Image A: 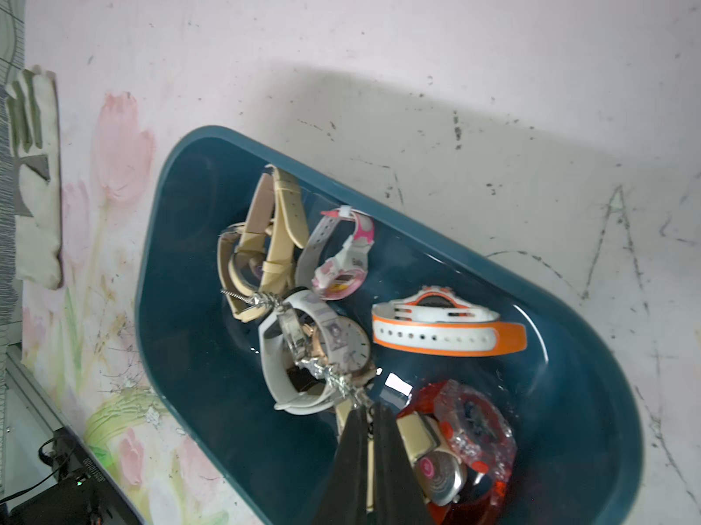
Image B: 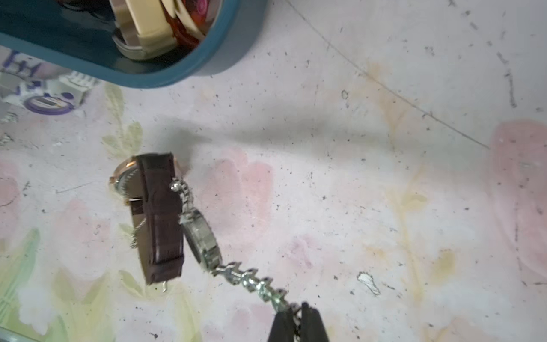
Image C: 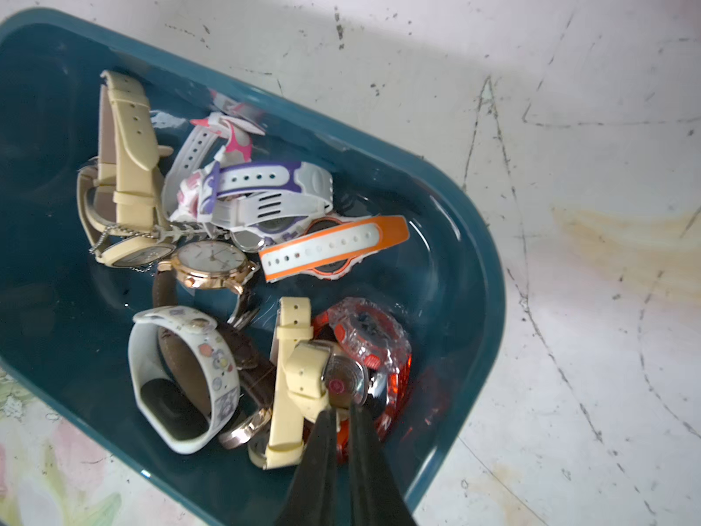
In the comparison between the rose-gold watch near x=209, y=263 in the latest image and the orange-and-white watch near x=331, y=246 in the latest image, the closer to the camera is the orange-and-white watch.
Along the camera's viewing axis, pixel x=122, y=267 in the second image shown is 9.5 in out.
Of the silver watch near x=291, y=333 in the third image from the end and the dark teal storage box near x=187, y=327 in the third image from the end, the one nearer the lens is the silver watch.
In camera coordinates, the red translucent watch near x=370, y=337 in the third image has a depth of 5.2 in.
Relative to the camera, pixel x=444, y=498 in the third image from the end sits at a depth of 6.1 in.
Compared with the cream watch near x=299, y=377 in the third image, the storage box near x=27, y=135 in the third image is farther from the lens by 1.3 in.
